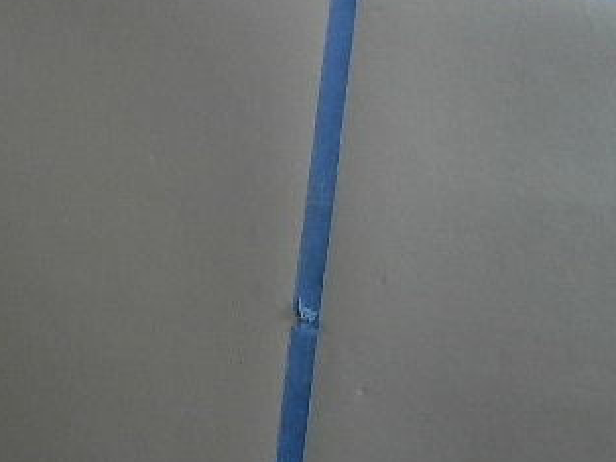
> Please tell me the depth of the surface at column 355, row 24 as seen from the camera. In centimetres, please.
32.9
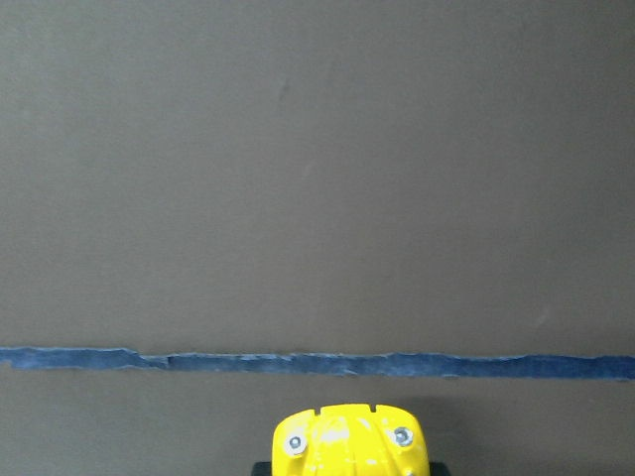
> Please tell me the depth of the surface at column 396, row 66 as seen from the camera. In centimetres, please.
17.3
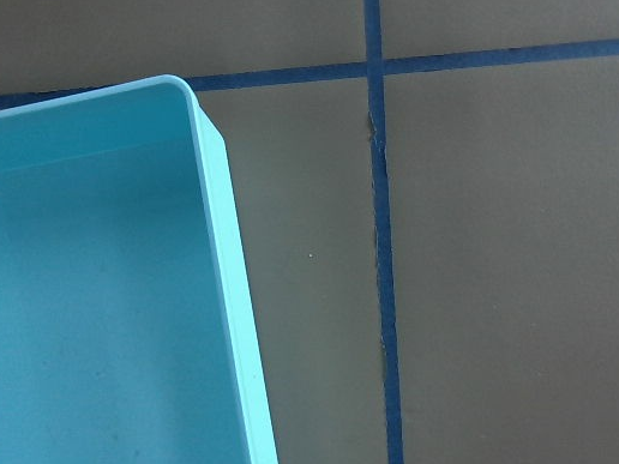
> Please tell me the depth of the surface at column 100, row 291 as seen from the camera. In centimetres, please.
38.0
